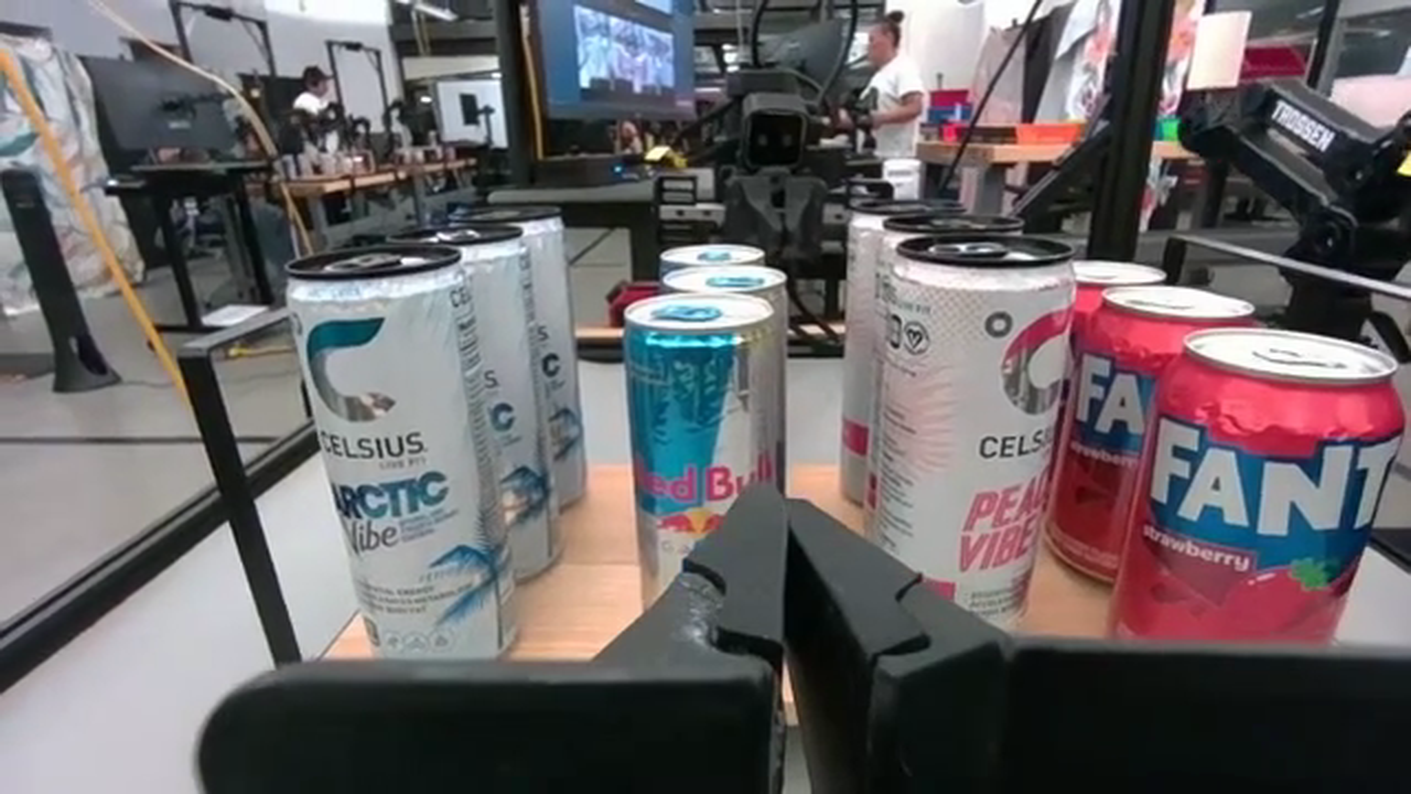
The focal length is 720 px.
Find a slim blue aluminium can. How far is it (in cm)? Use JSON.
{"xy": [697, 340], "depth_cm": 23.4}
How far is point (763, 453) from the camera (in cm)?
26.0
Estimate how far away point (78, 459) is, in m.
2.377
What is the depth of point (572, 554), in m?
0.368
